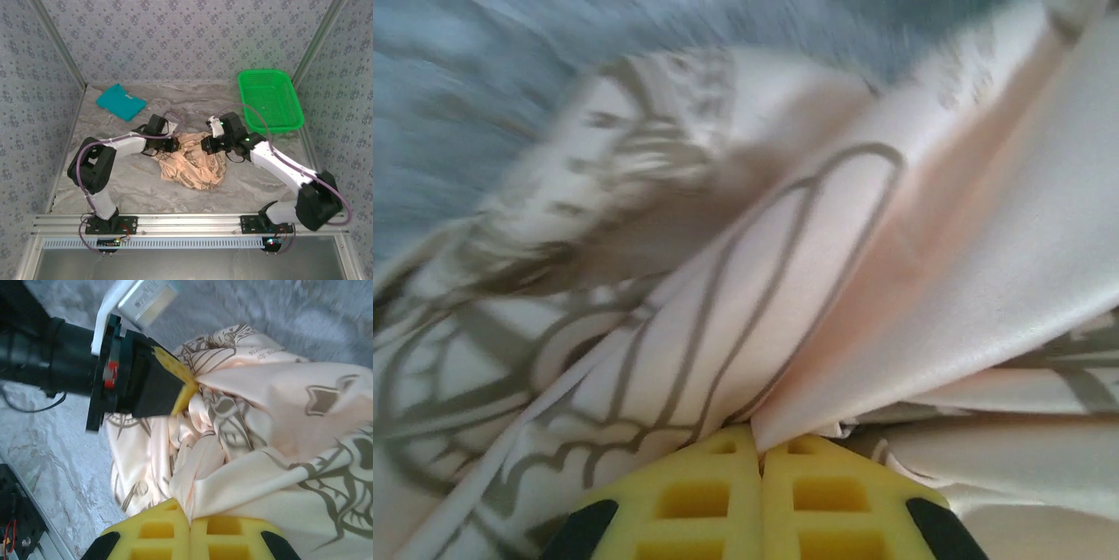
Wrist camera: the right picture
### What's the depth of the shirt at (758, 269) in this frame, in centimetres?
7 cm

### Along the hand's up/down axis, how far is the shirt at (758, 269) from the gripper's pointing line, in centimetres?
up: 4 cm

